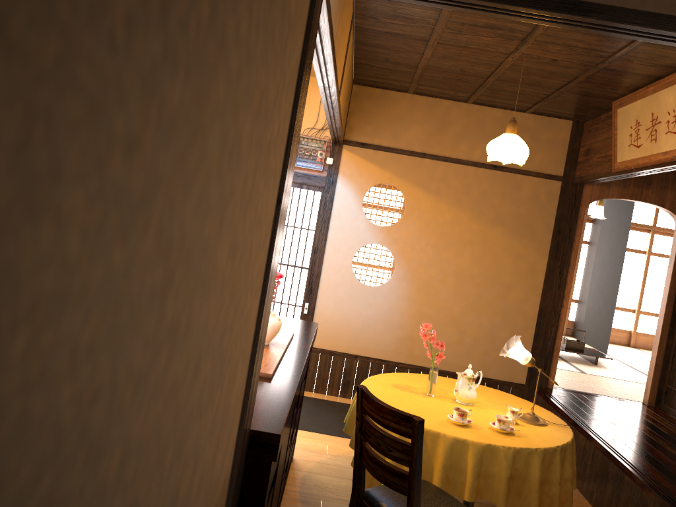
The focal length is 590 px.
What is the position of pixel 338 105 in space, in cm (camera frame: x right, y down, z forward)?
(1, -86, 385)

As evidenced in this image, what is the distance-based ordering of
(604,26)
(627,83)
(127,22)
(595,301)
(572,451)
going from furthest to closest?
(595,301), (627,83), (572,451), (604,26), (127,22)

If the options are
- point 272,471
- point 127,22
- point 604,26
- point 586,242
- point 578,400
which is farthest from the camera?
point 586,242

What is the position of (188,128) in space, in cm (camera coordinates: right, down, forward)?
(-19, -14, 76)

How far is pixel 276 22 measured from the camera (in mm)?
1244

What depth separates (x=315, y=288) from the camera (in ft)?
18.8

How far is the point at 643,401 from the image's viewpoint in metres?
5.75

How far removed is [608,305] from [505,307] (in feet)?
12.8

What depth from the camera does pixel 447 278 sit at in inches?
224

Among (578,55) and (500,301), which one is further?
(500,301)

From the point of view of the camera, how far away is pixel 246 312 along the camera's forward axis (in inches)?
60.0

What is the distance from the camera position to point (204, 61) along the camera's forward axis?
2.57ft

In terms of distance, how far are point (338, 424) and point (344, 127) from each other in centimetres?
272

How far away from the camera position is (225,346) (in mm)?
1303

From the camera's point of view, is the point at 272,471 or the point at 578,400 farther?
the point at 578,400

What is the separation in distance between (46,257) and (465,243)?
214 inches

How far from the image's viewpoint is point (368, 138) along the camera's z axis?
568 centimetres

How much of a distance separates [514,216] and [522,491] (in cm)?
309

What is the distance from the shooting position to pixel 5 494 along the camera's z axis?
0.46 metres

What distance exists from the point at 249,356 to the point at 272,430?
0.40 meters

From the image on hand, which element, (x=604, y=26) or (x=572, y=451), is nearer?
(x=604, y=26)

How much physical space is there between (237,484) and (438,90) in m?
4.32

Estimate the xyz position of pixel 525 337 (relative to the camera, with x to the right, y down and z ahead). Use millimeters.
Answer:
(1826, 977, 5690)
